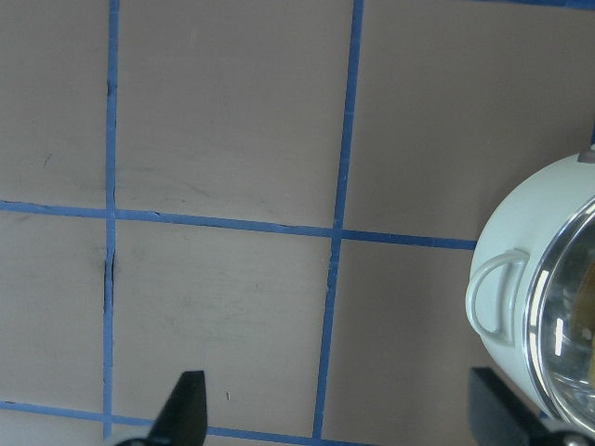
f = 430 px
Query: Let me know the depth of the pot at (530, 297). Round it.
Result: 0.30 m
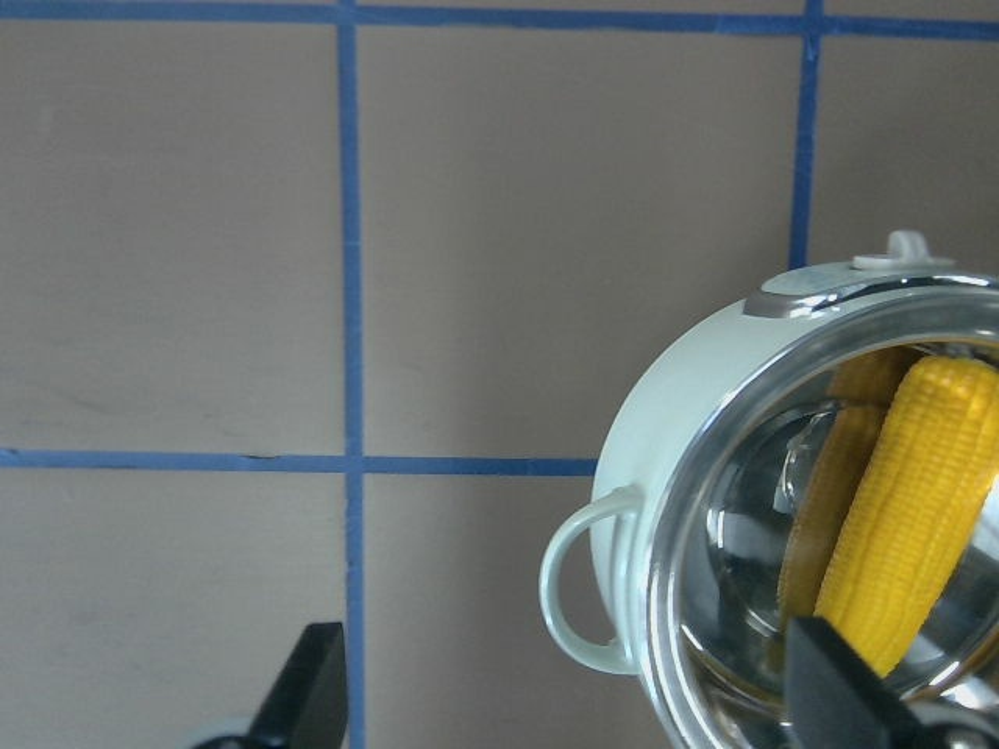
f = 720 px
Query: Let me know the depth of the corn at (927, 479). Round it.
Result: 0.31 m
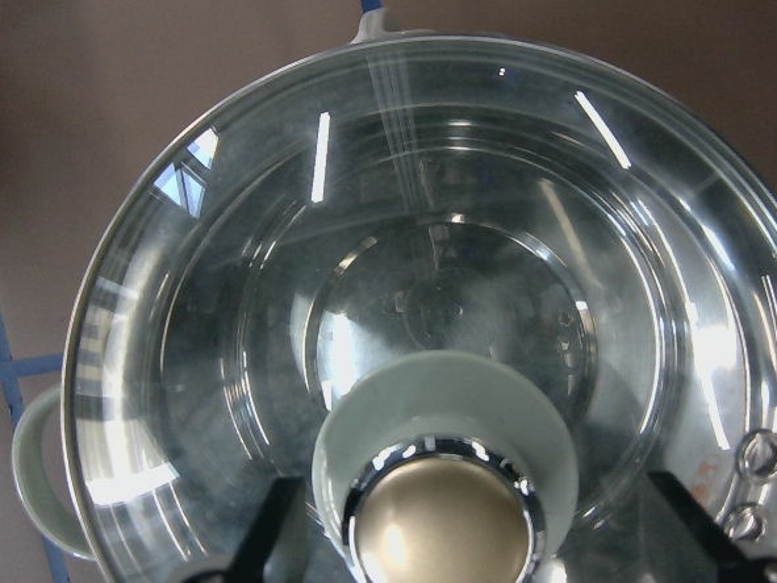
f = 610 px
Query: Let me know the depth of the lid at (661, 279). Round it.
Result: 0.24 m
